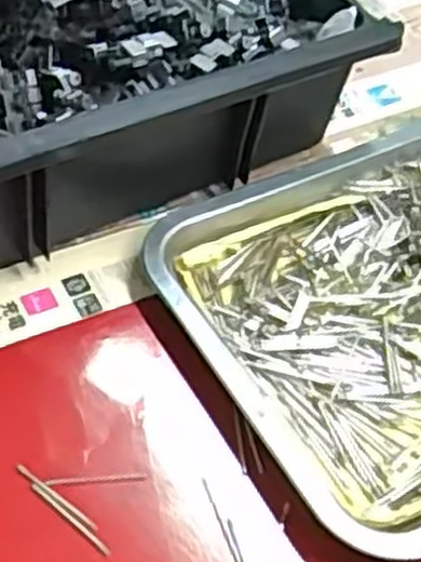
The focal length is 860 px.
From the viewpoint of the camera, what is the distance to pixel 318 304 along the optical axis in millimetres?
448

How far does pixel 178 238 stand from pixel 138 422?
10.7 centimetres

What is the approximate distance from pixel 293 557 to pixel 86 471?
0.096m

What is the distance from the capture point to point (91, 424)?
1.289ft

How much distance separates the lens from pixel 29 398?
1.294 ft

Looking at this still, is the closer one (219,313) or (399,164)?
(219,313)

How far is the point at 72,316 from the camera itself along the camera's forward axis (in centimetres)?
43.7

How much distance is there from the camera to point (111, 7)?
45.8 cm

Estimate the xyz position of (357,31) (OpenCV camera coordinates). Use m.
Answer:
(0.080, -0.135, 0.471)

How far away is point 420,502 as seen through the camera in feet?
1.230

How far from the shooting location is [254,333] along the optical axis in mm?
430

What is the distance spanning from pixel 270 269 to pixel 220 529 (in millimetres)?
152

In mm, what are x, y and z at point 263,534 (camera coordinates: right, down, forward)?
(23, 109, 371)

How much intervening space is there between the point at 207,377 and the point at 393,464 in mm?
94

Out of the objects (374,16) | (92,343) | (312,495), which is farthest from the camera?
(374,16)

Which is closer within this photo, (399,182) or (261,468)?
(261,468)

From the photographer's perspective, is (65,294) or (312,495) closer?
(312,495)

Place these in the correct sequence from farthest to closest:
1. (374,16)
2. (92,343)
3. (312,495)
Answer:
(374,16)
(92,343)
(312,495)

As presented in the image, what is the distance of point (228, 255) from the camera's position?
46.6cm

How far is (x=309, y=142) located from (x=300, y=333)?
0.158 metres

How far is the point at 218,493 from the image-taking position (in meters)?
0.381

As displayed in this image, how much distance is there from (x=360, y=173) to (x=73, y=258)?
0.180 m

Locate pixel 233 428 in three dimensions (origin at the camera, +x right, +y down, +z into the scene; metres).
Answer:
(0.011, 0.069, 0.400)
